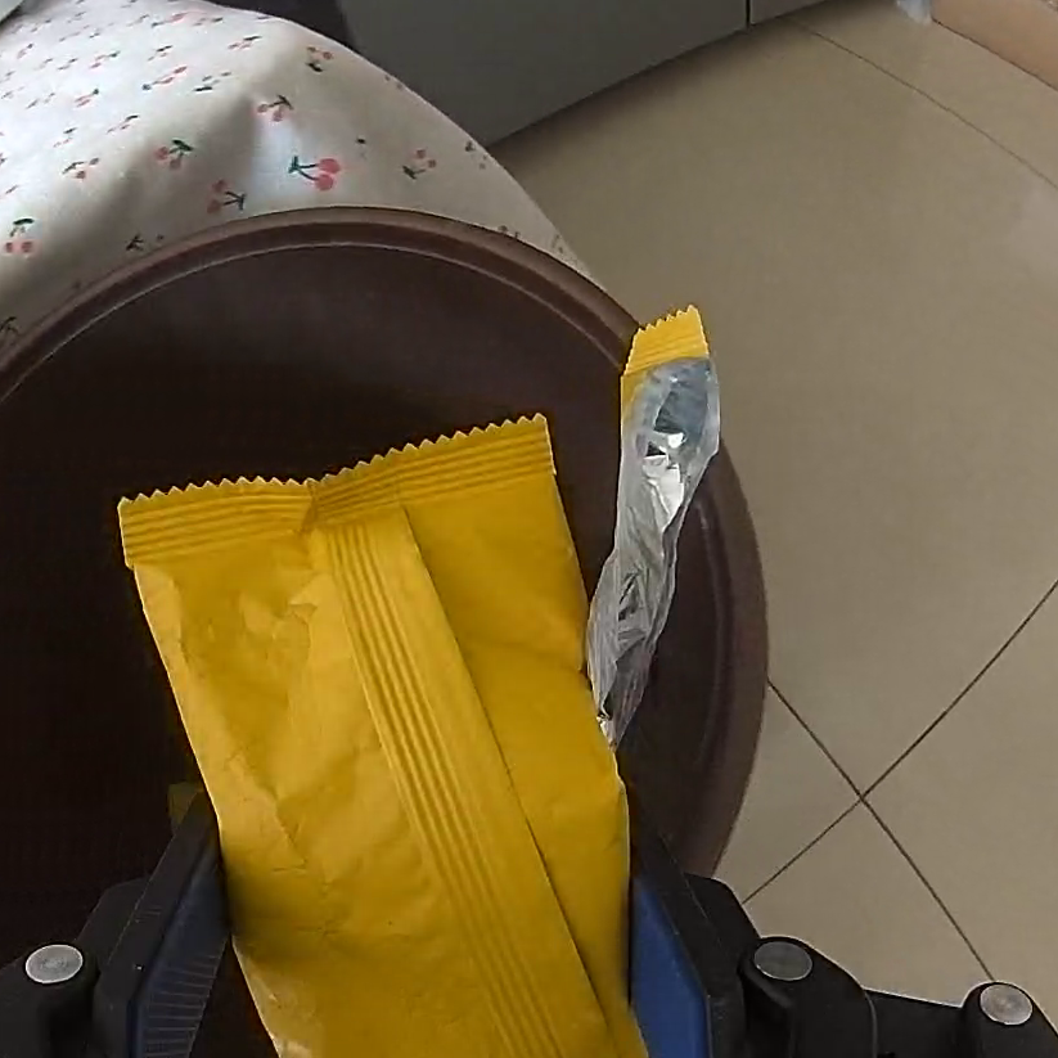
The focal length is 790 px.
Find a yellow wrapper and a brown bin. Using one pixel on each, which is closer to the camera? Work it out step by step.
Yellow wrapper: at (414, 760), depth ~ 10.0 cm
Brown bin: at (28, 606), depth ~ 27.1 cm
Comparison: 10.0 < 27.1
Closer to the camera: yellow wrapper
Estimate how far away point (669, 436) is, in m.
0.10
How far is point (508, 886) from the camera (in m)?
0.09
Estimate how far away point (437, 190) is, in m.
0.28
